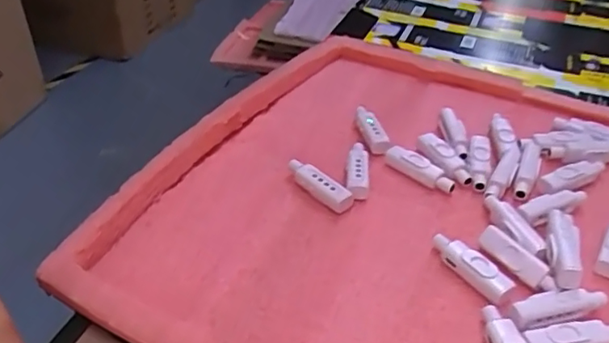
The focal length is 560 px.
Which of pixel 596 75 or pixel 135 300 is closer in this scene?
pixel 135 300

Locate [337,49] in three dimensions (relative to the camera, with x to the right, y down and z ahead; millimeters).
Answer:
(33, -123, 569)

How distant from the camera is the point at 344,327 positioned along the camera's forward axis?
12.05 inches

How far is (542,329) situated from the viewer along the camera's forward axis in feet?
0.977

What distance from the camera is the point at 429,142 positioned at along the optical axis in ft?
1.418

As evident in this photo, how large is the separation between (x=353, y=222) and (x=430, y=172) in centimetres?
7.3

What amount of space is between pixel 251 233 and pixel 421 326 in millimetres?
121

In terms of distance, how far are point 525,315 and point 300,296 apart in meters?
0.123

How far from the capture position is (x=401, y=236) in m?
0.365

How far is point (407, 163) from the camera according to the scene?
0.414 metres

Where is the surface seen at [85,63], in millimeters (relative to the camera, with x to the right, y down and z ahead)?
(-831, -408, 2137)

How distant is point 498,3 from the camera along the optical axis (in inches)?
30.49

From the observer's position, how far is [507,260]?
34.1 cm

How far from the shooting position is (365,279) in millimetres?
333

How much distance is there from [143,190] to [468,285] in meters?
0.215

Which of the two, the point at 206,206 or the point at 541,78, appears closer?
the point at 206,206

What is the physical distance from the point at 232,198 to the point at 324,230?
0.070m

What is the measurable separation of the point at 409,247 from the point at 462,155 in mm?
102

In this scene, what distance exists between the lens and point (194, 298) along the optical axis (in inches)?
12.28

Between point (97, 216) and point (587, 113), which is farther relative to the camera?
point (587, 113)

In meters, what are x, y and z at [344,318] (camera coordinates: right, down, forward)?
(0.022, 0.081, 0.311)

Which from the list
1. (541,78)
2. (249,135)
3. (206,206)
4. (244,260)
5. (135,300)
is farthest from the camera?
(541,78)

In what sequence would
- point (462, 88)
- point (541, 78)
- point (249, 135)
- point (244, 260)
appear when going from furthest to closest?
point (541, 78) > point (462, 88) > point (249, 135) > point (244, 260)
